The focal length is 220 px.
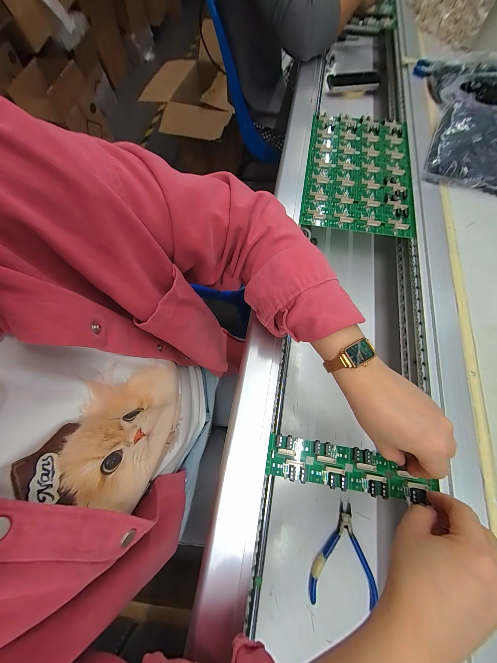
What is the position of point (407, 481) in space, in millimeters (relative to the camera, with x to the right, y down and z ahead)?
(171, 161, 241)

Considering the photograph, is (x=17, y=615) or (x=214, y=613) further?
(x=214, y=613)

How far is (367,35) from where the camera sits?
30.06 inches

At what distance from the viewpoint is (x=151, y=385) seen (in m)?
0.23

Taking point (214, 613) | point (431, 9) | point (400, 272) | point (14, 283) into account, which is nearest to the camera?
point (14, 283)

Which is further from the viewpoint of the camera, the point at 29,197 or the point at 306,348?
the point at 306,348

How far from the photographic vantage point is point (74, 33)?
125.0cm

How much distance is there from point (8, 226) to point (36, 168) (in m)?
0.04

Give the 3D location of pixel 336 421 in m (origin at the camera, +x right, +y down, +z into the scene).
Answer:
(0.139, 0.142, 0.356)

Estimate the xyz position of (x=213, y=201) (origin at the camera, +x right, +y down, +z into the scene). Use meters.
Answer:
(-0.031, -0.115, 0.199)

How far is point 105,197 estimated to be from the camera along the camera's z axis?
0.482 ft

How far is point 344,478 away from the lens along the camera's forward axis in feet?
0.79

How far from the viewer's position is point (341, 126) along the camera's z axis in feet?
1.50

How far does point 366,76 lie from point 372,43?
1.133ft

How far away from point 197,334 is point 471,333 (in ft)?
1.16

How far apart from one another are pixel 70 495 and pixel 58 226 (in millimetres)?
199

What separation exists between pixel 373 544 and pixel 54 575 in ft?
1.19

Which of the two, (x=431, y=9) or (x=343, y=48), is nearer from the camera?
(x=431, y=9)

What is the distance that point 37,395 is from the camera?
0.15 meters

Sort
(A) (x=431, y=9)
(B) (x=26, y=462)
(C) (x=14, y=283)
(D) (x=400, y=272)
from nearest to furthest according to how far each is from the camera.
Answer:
(C) (x=14, y=283) → (B) (x=26, y=462) → (D) (x=400, y=272) → (A) (x=431, y=9)

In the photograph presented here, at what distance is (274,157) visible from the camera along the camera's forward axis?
902 mm

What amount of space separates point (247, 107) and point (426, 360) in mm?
931

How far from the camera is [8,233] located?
0.418 ft
